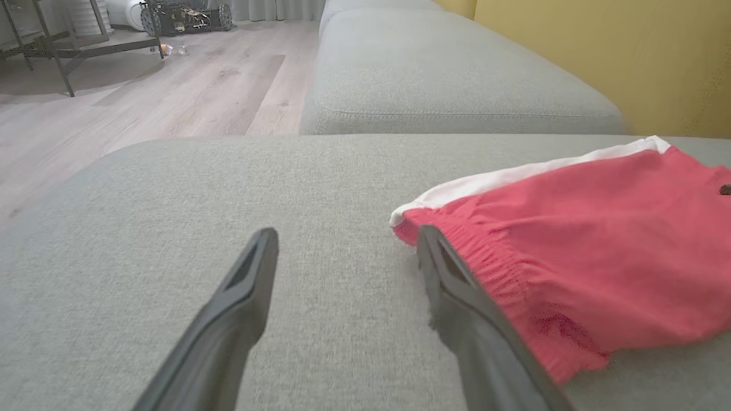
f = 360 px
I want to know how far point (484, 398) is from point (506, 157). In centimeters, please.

about 32.6 cm

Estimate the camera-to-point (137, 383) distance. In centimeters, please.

about 16.5 cm

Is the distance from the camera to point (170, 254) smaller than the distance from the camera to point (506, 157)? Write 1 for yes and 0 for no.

1

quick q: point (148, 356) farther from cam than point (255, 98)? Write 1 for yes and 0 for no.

0

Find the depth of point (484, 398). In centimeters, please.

about 6.7 cm

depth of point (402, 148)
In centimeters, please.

about 37.6 cm

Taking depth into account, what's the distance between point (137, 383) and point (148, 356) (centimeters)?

about 1.4 cm

